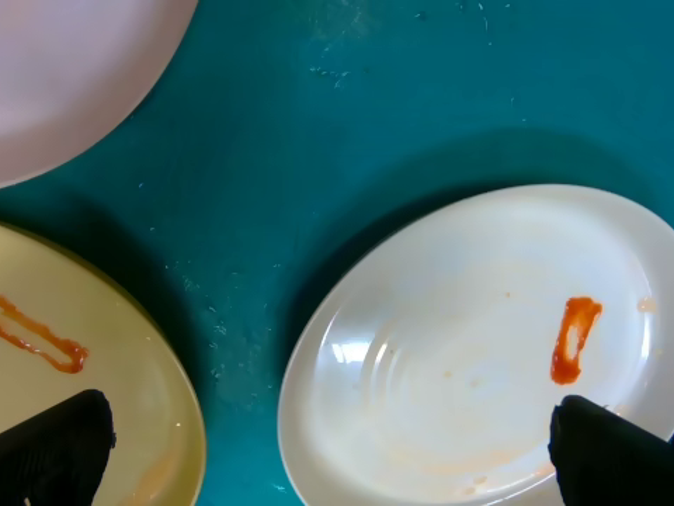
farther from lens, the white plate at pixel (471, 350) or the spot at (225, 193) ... The white plate at pixel (471, 350)
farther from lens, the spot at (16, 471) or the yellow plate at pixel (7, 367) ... The yellow plate at pixel (7, 367)
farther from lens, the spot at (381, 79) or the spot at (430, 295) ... The spot at (430, 295)
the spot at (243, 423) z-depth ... 19.8 cm
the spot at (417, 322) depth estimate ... 18.9 cm
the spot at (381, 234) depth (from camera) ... 17.7 cm
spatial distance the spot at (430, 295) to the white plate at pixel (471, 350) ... 3.6 cm
